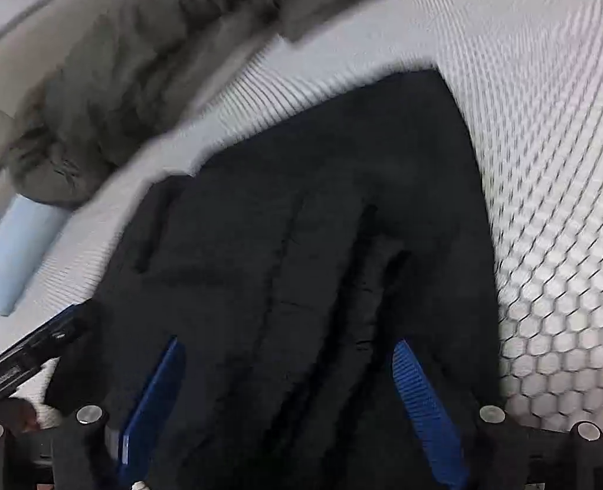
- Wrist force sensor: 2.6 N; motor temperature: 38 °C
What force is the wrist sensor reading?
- 2.6 N
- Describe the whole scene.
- A dark, folded cloth fills the middle of the view, resting on a pale surface with a honeycomb texture. Behind it are a bunched grey-brown fabric and part of something light blue at the left edge. Two blue gripper pads and some dark hardware show along the bottom.
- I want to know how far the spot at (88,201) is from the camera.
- 26.8 inches
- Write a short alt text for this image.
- Black cloth on a white honeycomb-textured surface, seen from a gripper's camera.
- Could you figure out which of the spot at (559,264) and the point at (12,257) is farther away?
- the point at (12,257)
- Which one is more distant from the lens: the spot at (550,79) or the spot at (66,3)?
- the spot at (66,3)
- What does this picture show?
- A rumpled piece of black fabric lies on a white surface with a honeycomb pattern, with blue-padded gripper fingers at the bottom of the view.
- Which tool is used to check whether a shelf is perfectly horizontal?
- A spirit level
